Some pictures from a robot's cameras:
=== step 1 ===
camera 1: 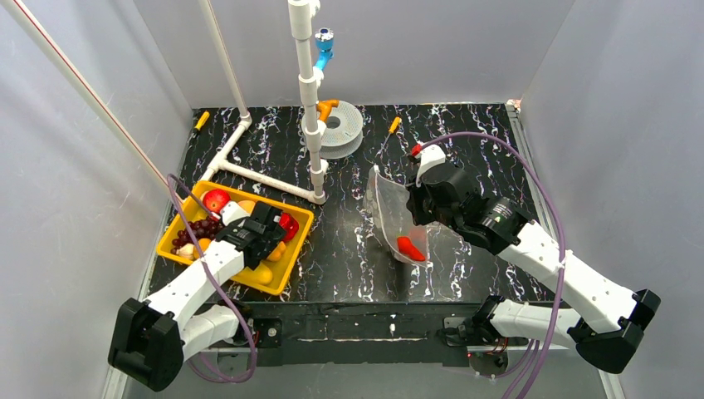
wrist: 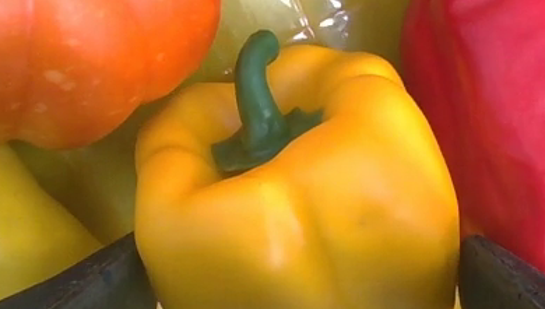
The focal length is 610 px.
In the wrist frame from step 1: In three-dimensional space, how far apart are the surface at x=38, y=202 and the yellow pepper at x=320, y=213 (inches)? 2.7 inches
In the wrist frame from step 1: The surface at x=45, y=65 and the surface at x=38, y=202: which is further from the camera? the surface at x=38, y=202
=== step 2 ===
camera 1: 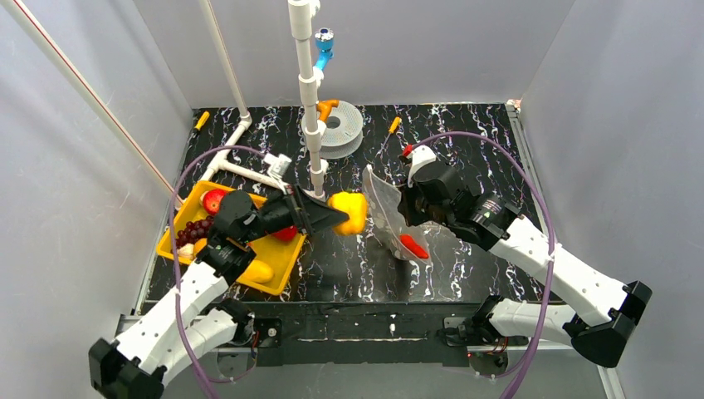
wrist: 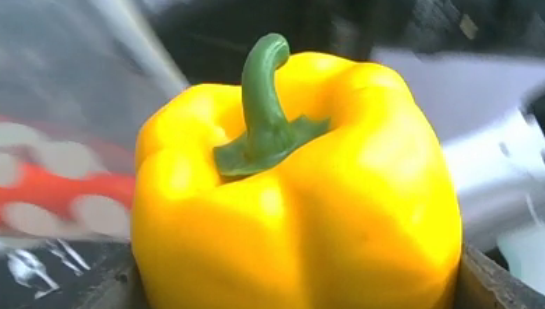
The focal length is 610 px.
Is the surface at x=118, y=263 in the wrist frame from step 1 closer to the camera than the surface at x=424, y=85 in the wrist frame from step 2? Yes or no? yes
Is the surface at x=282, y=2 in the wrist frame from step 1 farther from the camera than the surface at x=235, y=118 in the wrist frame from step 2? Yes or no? yes
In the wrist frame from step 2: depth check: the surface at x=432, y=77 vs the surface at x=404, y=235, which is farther the surface at x=432, y=77
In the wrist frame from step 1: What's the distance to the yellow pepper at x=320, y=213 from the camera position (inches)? 4.4 inches
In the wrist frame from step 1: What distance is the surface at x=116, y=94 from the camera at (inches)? 4.6 inches
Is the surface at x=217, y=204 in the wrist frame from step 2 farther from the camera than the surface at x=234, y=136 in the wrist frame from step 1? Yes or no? no
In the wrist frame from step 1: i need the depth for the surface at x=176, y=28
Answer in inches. 4.7 inches
